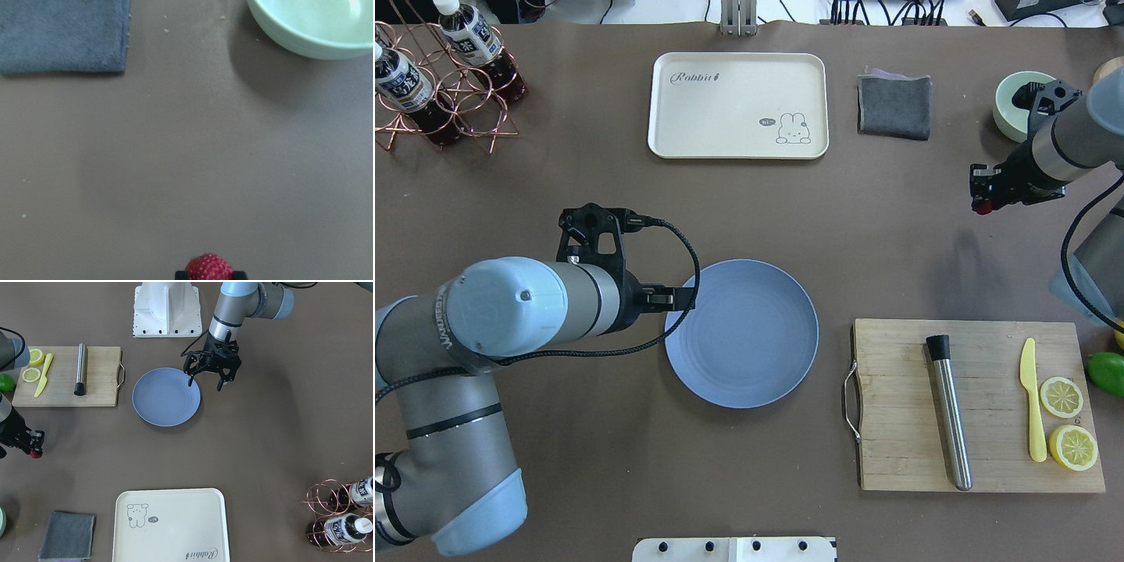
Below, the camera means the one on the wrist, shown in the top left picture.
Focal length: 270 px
what depth is the point at 8,197 at Answer: ~0.225 meters
How far does the point at 220,115 lie from the point of view of this shot? Answer: ~0.221 meters
From the point at 102,125, how far is the point at 220,115? Answer: ~0.100 meters
For the point at 306,44 and the point at 348,258, whose distance to the camera is larger? Answer: the point at 348,258
